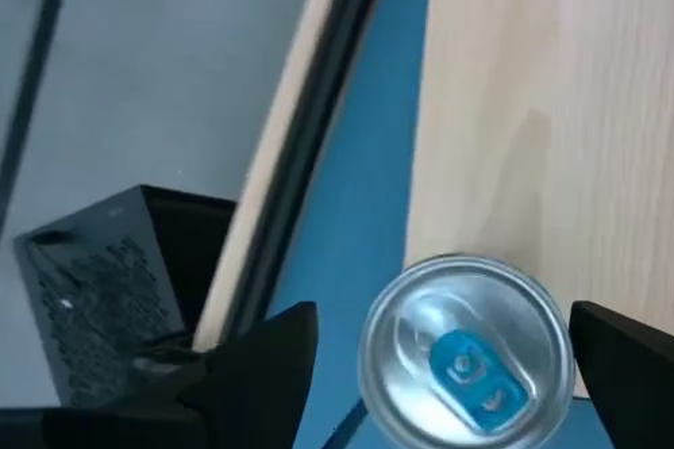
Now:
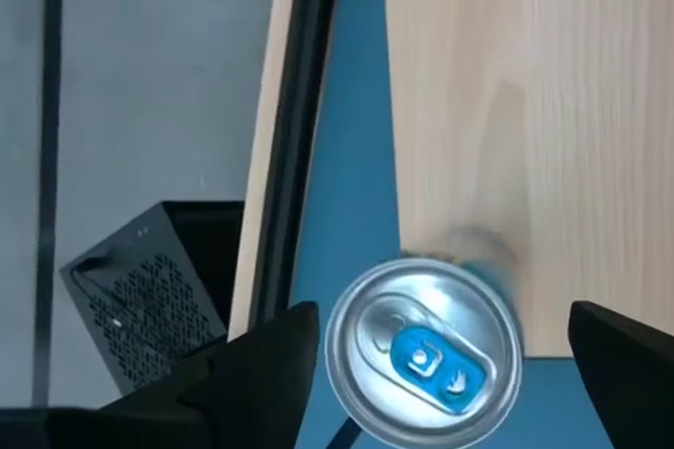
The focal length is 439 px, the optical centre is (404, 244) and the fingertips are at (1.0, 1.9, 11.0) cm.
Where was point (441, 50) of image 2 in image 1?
[476, 72]
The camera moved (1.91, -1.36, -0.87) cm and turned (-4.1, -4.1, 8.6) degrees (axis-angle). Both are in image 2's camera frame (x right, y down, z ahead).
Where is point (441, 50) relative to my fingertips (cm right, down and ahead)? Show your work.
Match in image 1: (476, 72)
Lens distortion: small
Corrected for the turn = (476, 72) rotated by (4.1, 4.1, -8.6) degrees = (481, 21)
Shift in x = 481 - 441 = 40 px
Pixels from centre = 481 - 404 = 77 px
Depth = (focal length * move right - pixels from centre * move ahead) / shift = (439 * 1.91 - 77 * (-0.87)) / 40 = (838.49 - (-66.99)) / 40 = 905.48 / 40 = 22.6 cm
Right of the camera = (x - centre x) * depth / focal length = (441 - 404) * 22.6 / 439 = 1.9 cm
Down from the camera = (y - centre y) * depth / focal length = (50 - 244) * 22.6 / 439 = -10.0 cm
Offset = (right, down, depth) - fingertips = (1.9, -10.0, 22.6) - (1.0, 1.9, 11.0) = (0.9, -11.9, 11.6) cm
Between the fingers? no
